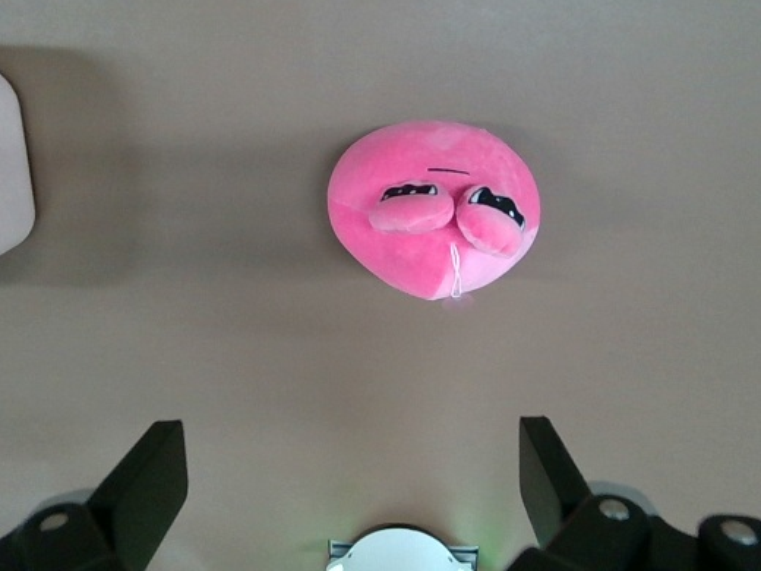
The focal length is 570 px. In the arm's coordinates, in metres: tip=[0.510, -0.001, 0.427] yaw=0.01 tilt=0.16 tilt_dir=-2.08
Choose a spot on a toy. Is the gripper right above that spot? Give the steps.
Toy: pixel (433, 204)
Going straight down, the gripper lands at: (399, 218)
Offset right in the picture ≈ 0.024 m
Offset up in the picture ≈ 0.010 m
Picture right, in the arm's axes = (cos(yaw), sin(yaw)) = (cos(0.01), sin(0.01)) = (1.000, 0.010)
Picture up, in the arm's axes = (-sin(yaw), cos(yaw)) = (-0.010, 1.000)
Move = offset right * picture right + offset up * picture up = 0.024 * (1.000, 0.010) + 0.010 * (-0.010, 1.000) = (0.024, 0.010) m
Target = tip + move = (0.510, -0.001) + (0.024, 0.010) = (0.534, 0.009) m
Distance to move = sqrt(0.024^2 + 0.010^2) = 0.026 m
Lined up (within 0.02 m)? 0.026 >= 0.02, so no
